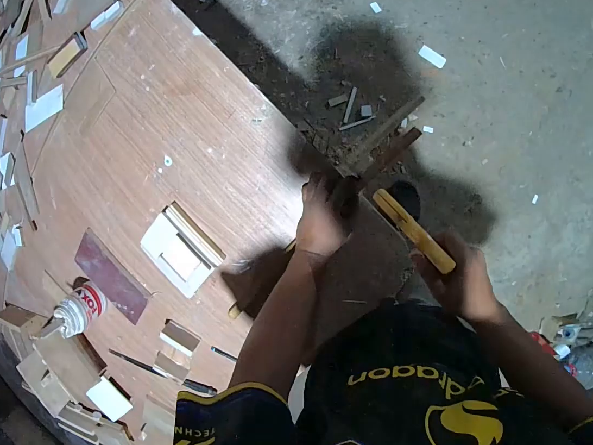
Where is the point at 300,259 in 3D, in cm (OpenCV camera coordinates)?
(0.6, 5.6, 51.3)

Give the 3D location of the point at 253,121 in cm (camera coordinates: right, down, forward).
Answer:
(-8.0, -17.0, 55.4)

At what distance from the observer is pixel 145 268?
25.41 inches

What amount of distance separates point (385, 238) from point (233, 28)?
1157 mm

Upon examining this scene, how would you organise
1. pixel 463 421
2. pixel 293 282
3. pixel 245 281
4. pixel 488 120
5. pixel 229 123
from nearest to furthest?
pixel 463 421, pixel 293 282, pixel 229 123, pixel 245 281, pixel 488 120

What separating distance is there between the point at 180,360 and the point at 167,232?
29.8 cm

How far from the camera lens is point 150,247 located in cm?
58.6

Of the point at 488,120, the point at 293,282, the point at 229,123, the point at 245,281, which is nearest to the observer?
the point at 293,282

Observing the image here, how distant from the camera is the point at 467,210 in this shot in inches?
50.55

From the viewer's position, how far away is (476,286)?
342 mm

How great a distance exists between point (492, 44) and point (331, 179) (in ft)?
3.762

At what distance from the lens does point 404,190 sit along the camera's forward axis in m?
1.289

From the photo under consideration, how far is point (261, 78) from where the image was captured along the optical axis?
1277mm

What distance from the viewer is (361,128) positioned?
1.237 meters

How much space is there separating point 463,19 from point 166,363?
1.544 m

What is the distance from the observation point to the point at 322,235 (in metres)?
0.520

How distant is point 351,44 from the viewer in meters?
1.187

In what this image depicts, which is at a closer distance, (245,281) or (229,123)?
(229,123)

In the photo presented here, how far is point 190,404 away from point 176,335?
354 millimetres

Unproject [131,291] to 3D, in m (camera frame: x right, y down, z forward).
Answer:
(-0.358, 0.133, 0.636)

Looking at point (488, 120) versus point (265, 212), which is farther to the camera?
point (488, 120)

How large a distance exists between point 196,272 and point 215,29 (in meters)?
1.132
